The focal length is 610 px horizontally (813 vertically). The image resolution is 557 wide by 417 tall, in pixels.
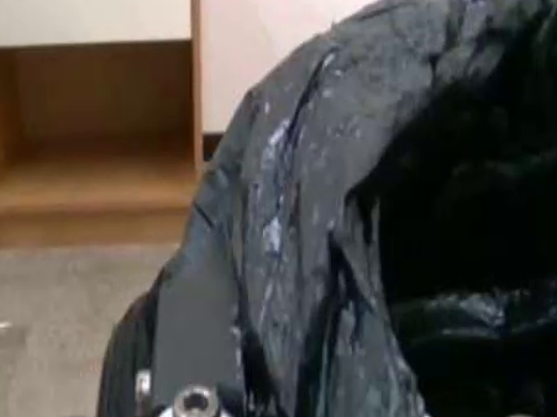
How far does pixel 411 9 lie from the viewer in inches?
6.06

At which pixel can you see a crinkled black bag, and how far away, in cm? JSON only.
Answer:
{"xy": [550, 233], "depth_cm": 21.8}

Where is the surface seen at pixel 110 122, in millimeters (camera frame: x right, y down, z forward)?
(-369, -140, 1299)

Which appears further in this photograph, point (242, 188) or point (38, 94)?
point (38, 94)

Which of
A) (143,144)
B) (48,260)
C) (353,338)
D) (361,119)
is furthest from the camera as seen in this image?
(143,144)

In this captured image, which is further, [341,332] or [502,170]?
[502,170]

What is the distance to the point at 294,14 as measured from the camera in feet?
4.35

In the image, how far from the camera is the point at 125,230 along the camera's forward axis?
3.489 feet

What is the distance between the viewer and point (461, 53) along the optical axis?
15.4 cm

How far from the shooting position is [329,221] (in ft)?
0.37

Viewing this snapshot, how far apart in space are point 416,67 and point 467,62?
0.02m

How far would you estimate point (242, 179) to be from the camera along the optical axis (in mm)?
124

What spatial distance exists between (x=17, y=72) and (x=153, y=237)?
0.44 m

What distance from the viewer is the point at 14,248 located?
3.402 feet

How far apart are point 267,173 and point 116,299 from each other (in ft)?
2.83

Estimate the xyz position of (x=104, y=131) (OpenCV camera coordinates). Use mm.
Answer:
(-381, -126, 1291)

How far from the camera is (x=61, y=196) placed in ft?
3.45

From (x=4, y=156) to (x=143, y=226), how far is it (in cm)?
31.0
